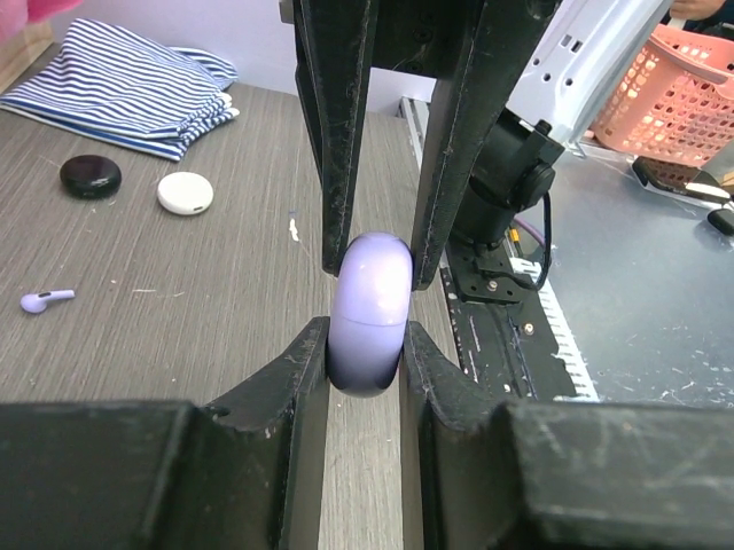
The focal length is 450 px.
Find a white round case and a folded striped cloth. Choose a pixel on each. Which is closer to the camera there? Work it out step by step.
White round case: at (185, 193), depth ≈ 42.3 cm
Folded striped cloth: at (126, 86), depth ≈ 50.4 cm
Comparison: 42.3 < 50.4
Answer: white round case
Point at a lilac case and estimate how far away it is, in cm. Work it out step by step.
Pixel: (369, 312)
Edges: (353, 396), (384, 232)
Size in pixels = √((384 - 353)² + (396 - 232)²) = 167 px
True size ≈ 4.5 cm
Depth = focal length × true size / size in pixels = 450 × 4.5 / 167 = 12.1 cm
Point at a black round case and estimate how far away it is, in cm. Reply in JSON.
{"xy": [90, 175], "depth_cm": 40.1}
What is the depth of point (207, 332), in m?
0.346
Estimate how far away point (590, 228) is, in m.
0.594
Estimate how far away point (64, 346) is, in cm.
31.0
